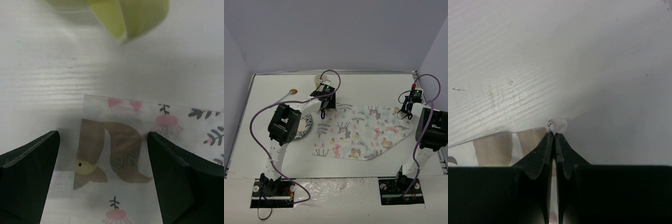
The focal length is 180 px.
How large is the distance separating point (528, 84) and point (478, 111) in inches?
1.85

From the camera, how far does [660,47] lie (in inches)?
5.52

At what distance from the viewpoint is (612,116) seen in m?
0.147

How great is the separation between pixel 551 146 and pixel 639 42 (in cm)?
10.2

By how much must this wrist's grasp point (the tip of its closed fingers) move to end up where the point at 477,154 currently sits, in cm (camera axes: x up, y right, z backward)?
(-1.5, -6.5, -0.3)

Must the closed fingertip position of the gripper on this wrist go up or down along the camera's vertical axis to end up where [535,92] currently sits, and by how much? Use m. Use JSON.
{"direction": "up", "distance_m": 0.036}

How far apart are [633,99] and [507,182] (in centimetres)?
13.4

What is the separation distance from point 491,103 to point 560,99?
5.6 cm

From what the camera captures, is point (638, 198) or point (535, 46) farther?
point (535, 46)

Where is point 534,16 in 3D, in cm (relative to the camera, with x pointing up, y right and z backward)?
(7.3, -1.9, -13.8)

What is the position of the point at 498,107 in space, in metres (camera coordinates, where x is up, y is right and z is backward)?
(0.004, -0.050, -0.147)

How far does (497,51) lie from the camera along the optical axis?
0.142 m

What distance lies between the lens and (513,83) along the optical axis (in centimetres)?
14.5

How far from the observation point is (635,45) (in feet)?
0.460

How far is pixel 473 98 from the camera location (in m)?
0.147

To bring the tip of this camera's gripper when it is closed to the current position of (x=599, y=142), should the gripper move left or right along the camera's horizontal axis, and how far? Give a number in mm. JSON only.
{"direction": "right", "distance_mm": 37}

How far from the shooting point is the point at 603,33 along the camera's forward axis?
0.139 metres

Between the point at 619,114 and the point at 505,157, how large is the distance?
0.326 ft

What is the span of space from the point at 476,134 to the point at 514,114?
0.037 m

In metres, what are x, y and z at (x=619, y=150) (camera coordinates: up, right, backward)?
(-0.031, 0.048, -0.151)

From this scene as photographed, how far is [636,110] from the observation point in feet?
0.480

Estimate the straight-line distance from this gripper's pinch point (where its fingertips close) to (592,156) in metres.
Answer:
0.035

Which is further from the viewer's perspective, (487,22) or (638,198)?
(487,22)

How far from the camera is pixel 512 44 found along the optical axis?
0.141m
